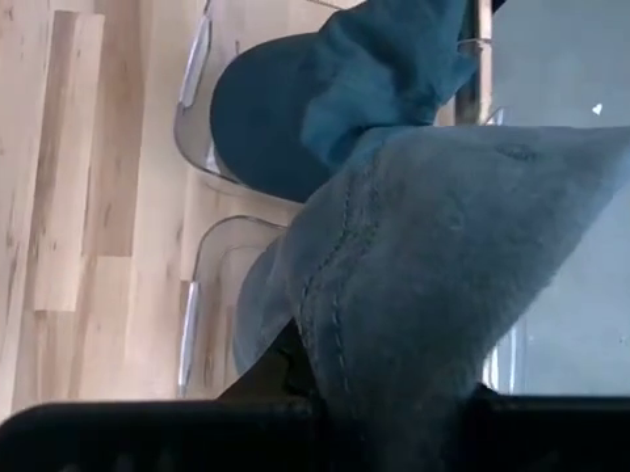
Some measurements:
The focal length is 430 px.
Question: how far away is point (x=0, y=122) from the camera in this shot
Answer: 368 mm.

Question: Is point (x=571, y=26) in excess of 2000 mm from the lens? (Y/N)
Answer: N.

Question: point (x=259, y=396) further from lens than point (x=273, y=76)
(Y/N)
Answer: N.

Question: what depth is point (x=76, y=298) at
Answer: 367 mm.

